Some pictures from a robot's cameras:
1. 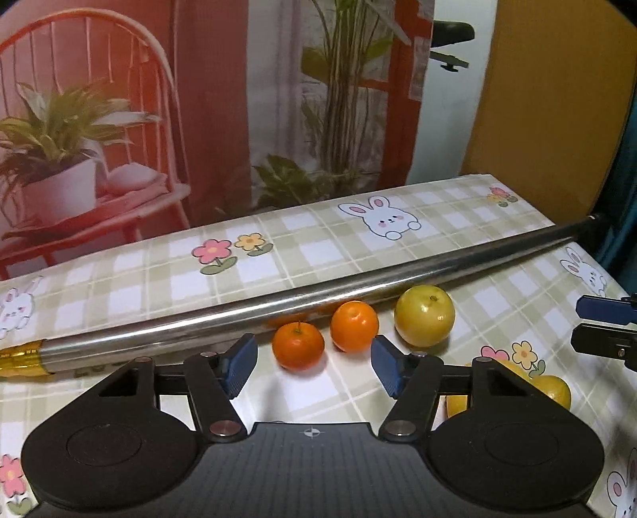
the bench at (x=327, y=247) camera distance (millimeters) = 288
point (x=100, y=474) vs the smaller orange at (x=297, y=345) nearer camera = point (x=100, y=474)
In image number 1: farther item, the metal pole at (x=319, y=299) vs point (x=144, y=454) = metal pole at (x=319, y=299)
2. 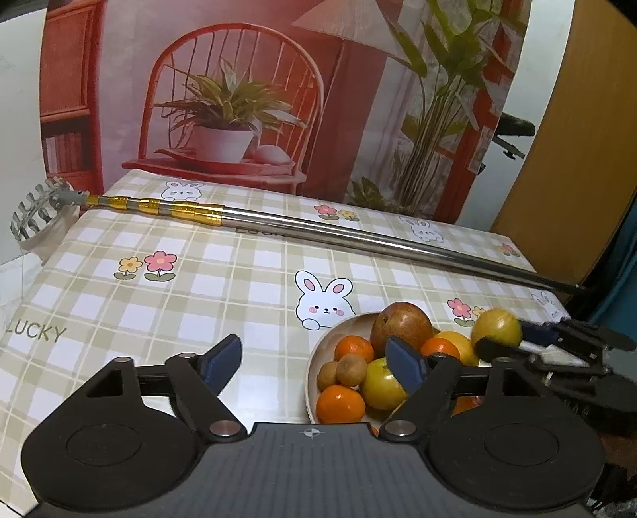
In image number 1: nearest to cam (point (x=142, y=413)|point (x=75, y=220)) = point (x=142, y=413)
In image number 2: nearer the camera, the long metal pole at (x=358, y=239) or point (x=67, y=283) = point (x=67, y=283)
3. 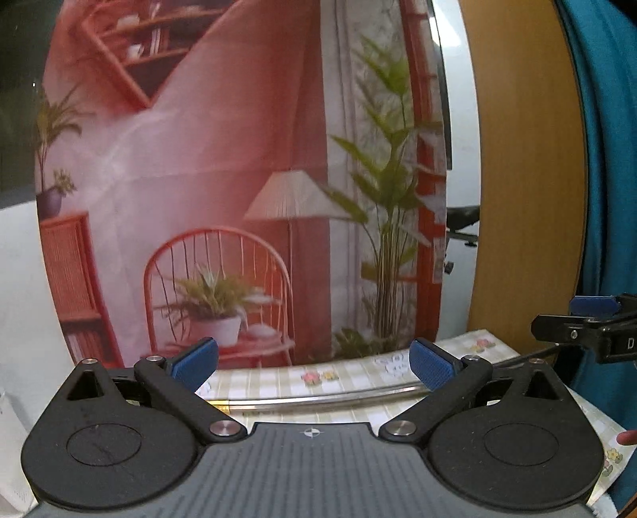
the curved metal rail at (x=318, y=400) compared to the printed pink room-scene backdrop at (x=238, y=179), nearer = curved metal rail
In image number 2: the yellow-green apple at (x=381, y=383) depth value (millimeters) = 211
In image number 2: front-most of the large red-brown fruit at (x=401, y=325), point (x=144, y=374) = point (x=144, y=374)
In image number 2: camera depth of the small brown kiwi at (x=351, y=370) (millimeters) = 215
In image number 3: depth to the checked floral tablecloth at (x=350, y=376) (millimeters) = 582
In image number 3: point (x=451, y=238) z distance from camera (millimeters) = 1023
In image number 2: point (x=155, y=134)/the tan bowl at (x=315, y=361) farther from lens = point (x=155, y=134)
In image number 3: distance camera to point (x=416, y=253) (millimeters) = 824
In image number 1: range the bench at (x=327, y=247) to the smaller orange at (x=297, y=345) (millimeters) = 129
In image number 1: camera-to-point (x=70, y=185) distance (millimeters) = 318
